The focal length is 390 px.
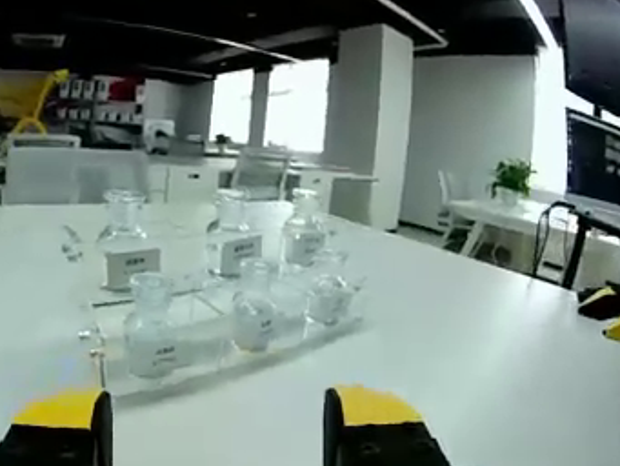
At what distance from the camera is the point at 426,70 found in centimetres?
497.8

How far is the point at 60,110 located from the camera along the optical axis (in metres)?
4.247

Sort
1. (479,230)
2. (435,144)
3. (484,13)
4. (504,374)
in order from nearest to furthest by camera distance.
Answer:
1. (504,374)
2. (479,230)
3. (484,13)
4. (435,144)

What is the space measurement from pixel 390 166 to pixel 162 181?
2.937 metres

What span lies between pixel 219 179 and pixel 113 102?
3295mm

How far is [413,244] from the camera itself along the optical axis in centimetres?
99.7

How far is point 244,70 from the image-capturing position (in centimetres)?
523.4

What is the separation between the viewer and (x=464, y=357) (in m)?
0.425

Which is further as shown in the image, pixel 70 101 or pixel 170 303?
pixel 70 101

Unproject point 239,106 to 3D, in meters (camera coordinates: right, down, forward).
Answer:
(-0.986, -1.830, 5.290)

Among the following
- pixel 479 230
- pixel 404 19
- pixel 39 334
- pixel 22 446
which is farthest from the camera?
pixel 404 19

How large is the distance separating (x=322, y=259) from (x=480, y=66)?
16.775ft

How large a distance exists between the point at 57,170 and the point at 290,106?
4.685 meters

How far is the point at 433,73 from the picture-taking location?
4.916m

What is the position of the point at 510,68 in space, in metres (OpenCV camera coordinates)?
(2.715, -1.978, 4.165)

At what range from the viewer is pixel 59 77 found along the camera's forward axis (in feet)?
6.378

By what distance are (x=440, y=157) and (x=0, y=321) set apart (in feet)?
17.155

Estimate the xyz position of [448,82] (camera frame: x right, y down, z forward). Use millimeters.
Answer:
(2000, -1966, 4787)

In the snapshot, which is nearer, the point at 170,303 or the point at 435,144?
the point at 170,303

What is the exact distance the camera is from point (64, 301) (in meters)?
0.390

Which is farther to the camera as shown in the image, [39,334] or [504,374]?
[504,374]

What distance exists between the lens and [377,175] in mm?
4403

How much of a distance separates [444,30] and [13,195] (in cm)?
491.7
